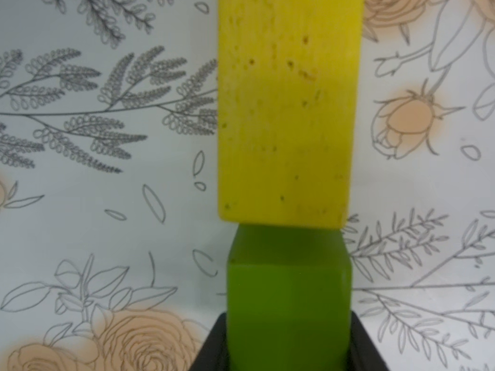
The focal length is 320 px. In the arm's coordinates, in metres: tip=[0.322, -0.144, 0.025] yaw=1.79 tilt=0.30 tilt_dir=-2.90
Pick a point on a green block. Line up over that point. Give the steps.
Green block: at (288, 267)
Going straight down, the gripper lands at: (282, 326)
Offset right in the picture: about 0.002 m
Offset up in the picture: about 0.026 m
Picture right, in the arm's axes = (cos(yaw), sin(yaw)) = (cos(1.79), sin(1.79)) = (-0.217, 0.976)
Picture up, in the arm's axes = (-sin(yaw), cos(yaw)) = (-0.976, -0.217)
Move = offset right * picture right + offset up * picture up = 0.002 * (-0.217, 0.976) + 0.026 * (-0.976, -0.217) = (-0.026, -0.004) m
New position = tip + move = (0.322, -0.144) + (-0.026, -0.004) = (0.296, -0.148) m
Length of the move = sqrt((-0.026)^2 + (-0.004)^2) = 0.026 m
Lined up before the move (within 0.02 m)? 0.026 >= 0.02, so no
